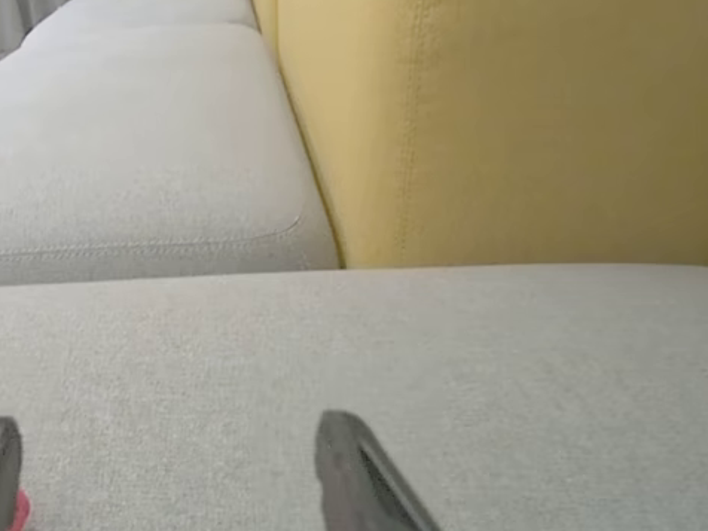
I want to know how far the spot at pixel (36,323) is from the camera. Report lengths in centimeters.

42.3 cm from the camera.

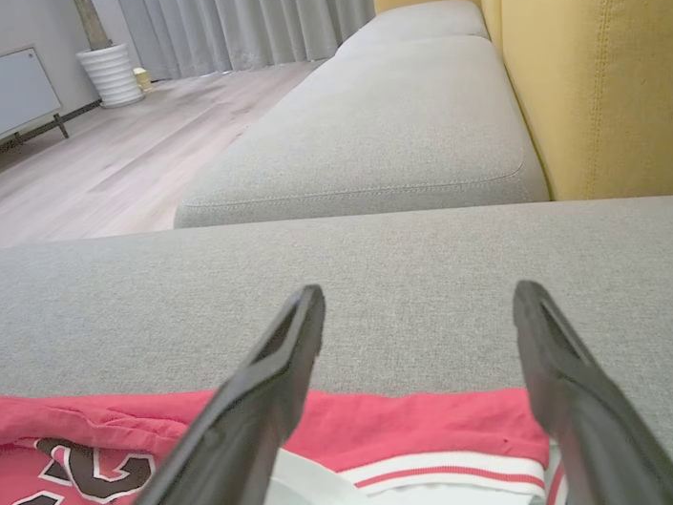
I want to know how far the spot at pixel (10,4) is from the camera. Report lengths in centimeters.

300.7 cm from the camera.

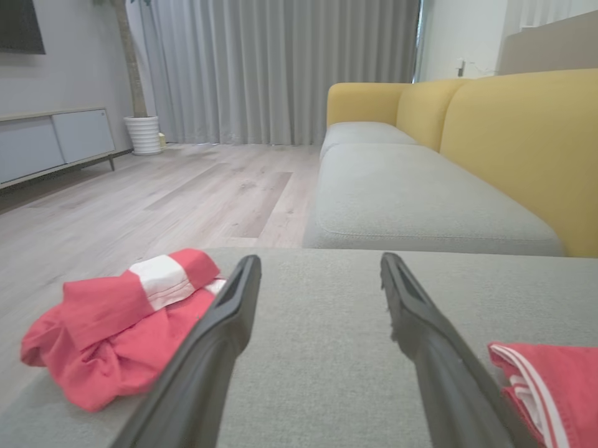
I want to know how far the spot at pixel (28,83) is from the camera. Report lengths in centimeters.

221.5 cm from the camera.

